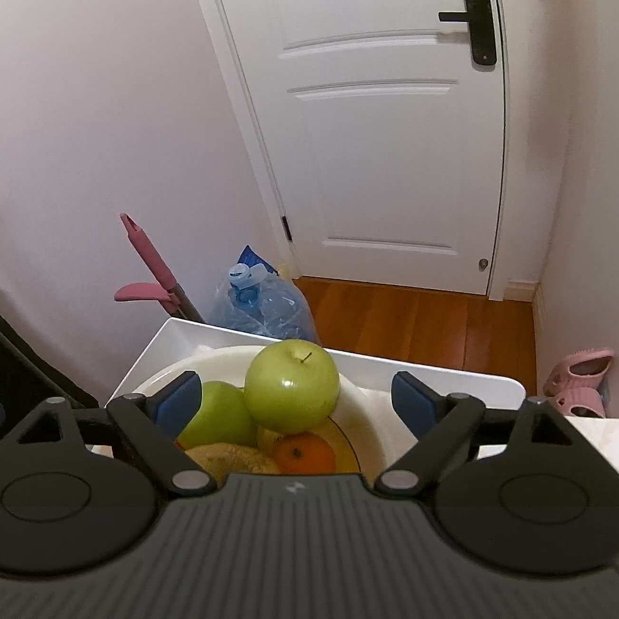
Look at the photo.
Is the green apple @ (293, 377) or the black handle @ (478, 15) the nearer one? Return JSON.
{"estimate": "green apple"}

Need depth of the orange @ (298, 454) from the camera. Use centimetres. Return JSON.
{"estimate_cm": 18.5}

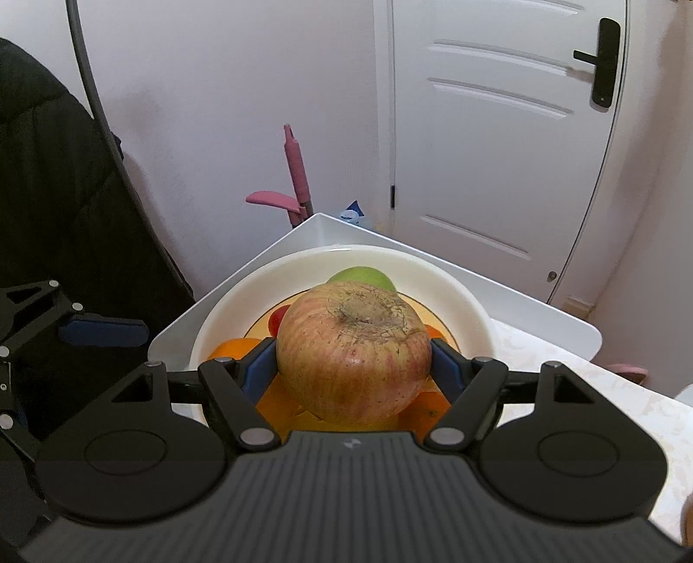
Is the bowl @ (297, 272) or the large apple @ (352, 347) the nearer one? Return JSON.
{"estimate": "large apple"}

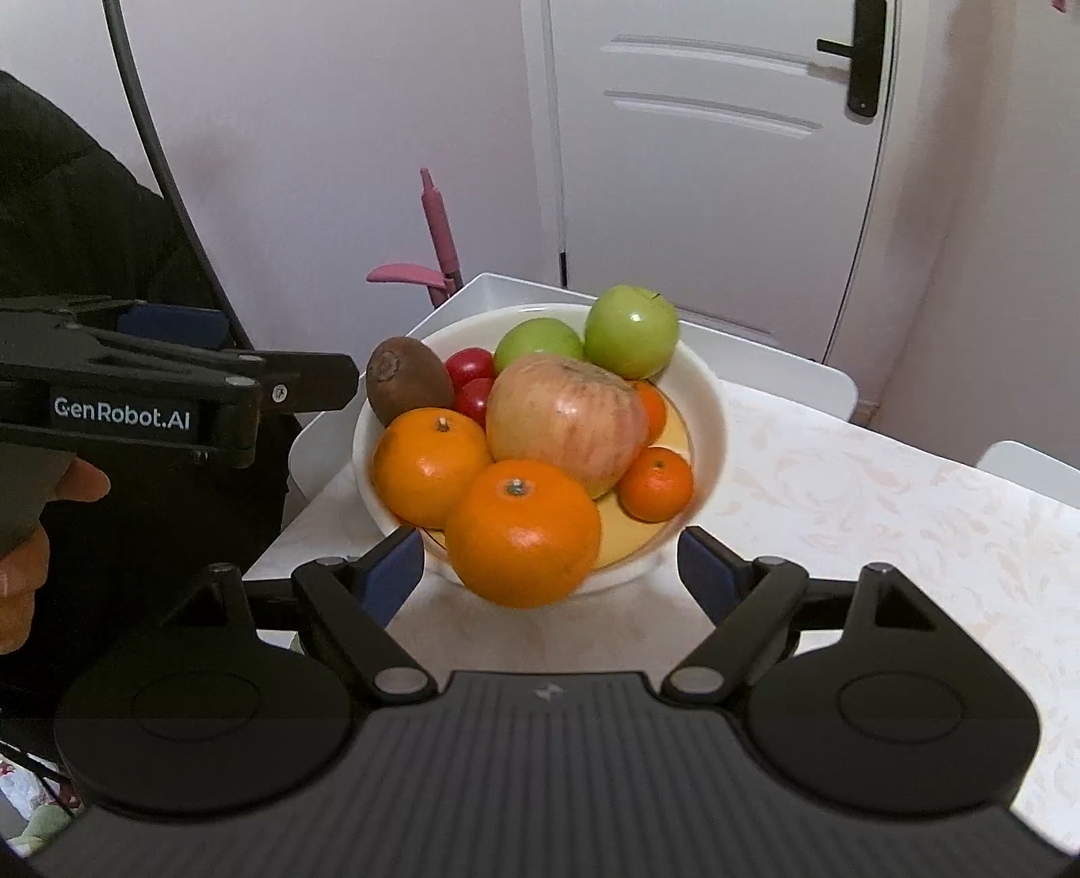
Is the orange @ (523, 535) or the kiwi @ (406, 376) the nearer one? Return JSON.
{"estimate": "orange"}

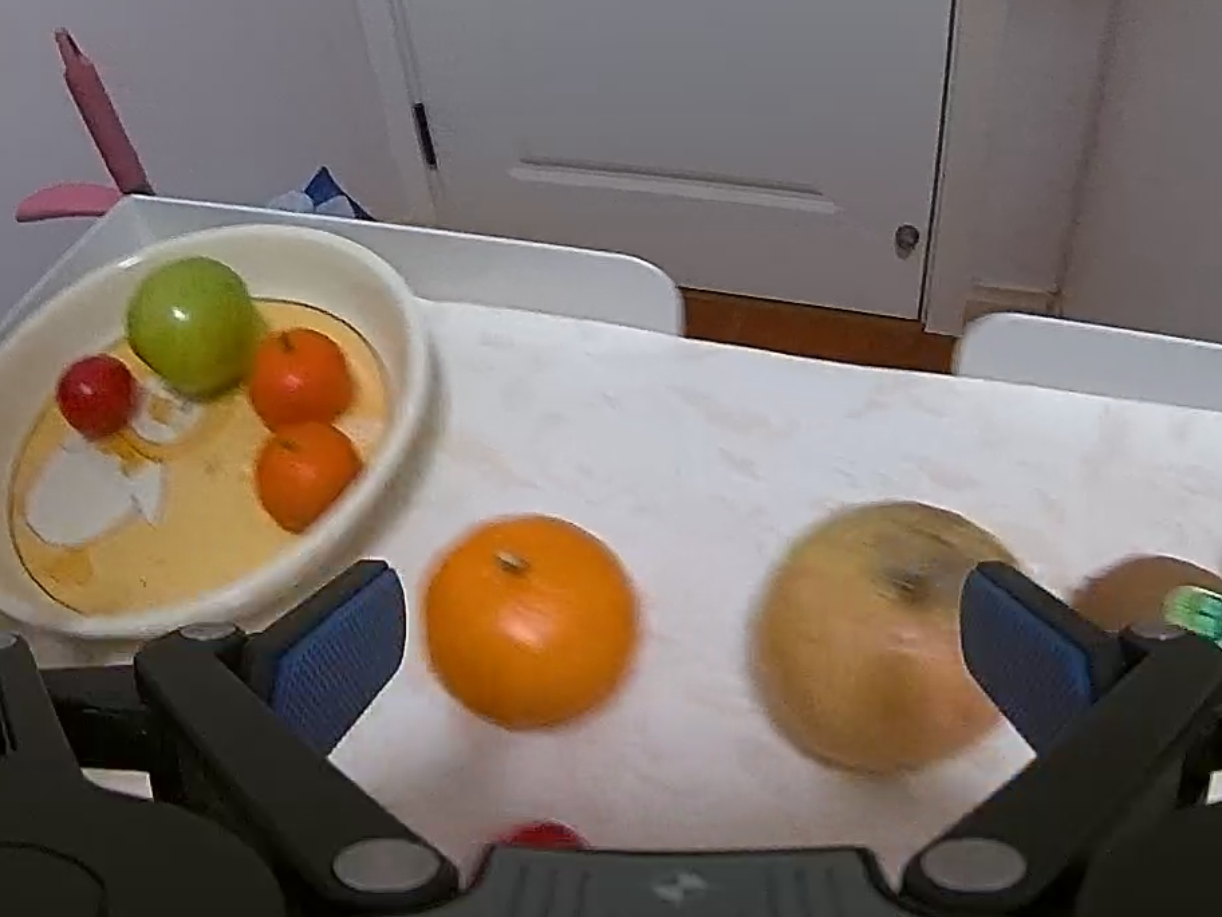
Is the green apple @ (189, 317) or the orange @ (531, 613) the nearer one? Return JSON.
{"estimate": "orange"}

